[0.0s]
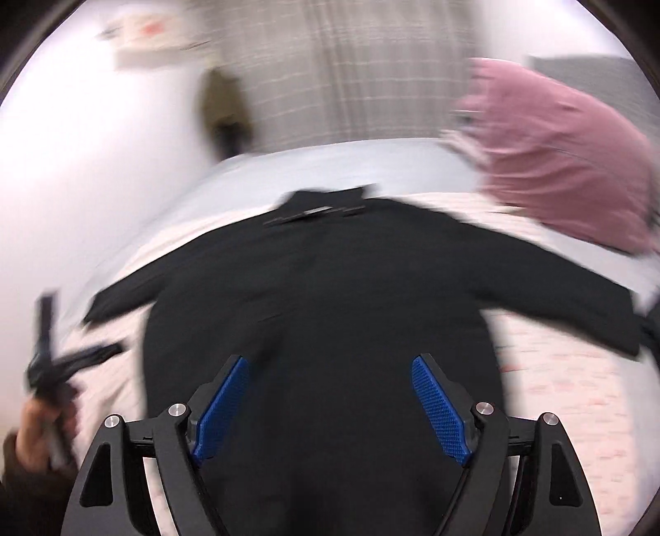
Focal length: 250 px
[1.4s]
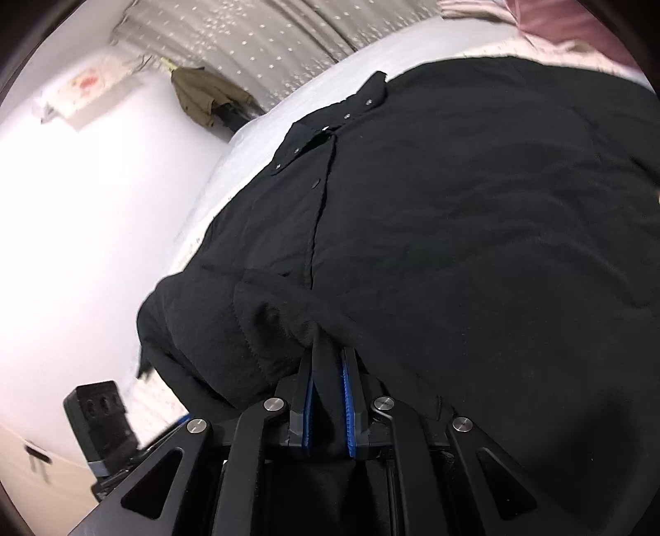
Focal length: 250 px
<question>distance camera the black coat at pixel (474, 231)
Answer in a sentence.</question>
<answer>The z-distance from the camera to the black coat at pixel (474, 231) is 5.2 inches.</answer>
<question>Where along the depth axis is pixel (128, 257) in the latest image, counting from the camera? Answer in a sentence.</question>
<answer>The distance between the lens and pixel (128, 257) in the latest image is 45.5 inches.</answer>
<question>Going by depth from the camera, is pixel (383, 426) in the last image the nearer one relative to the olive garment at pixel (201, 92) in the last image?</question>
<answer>Yes</answer>
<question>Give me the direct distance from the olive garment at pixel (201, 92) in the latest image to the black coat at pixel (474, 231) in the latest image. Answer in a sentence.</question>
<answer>The 3D distance between the olive garment at pixel (201, 92) in the latest image and the black coat at pixel (474, 231) in the latest image comes to 89.8 inches.</answer>
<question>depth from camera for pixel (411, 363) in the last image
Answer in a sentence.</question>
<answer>Seen from the camera, pixel (411, 363) in the last image lies at a depth of 4.9 inches.</answer>
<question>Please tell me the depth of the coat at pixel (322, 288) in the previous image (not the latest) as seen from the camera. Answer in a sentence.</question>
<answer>From the lens, the coat at pixel (322, 288) in the previous image (not the latest) is about 14.9 inches away.</answer>
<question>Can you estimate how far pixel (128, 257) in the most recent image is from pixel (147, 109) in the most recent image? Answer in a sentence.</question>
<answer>Pixel (147, 109) in the most recent image and pixel (128, 257) in the most recent image are 52.6 inches apart.</answer>
